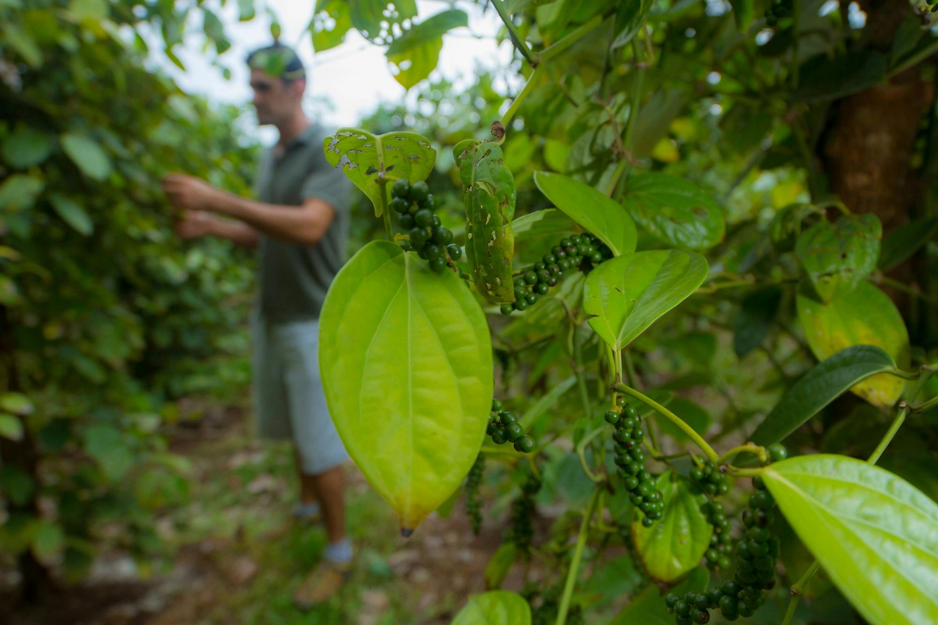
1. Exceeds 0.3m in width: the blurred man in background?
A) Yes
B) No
A)
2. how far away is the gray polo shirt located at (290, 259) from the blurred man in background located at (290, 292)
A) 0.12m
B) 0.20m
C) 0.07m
A)
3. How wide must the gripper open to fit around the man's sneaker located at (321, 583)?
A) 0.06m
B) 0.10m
B)
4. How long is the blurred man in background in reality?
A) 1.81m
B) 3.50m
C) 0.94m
A)
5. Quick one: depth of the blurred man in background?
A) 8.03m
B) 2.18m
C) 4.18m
B)
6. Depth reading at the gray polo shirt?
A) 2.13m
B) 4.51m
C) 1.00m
A)
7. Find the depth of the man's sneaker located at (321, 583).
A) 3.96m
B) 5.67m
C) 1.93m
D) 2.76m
C)
